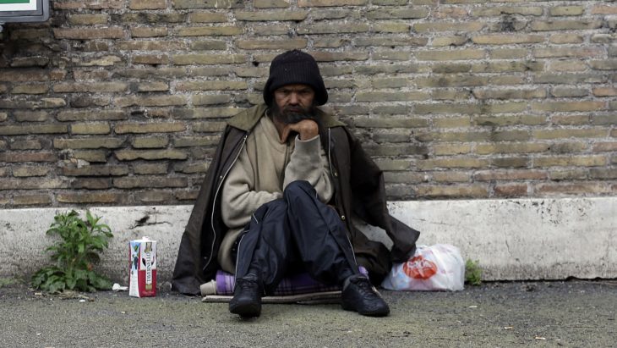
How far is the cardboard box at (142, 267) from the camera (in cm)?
582.4
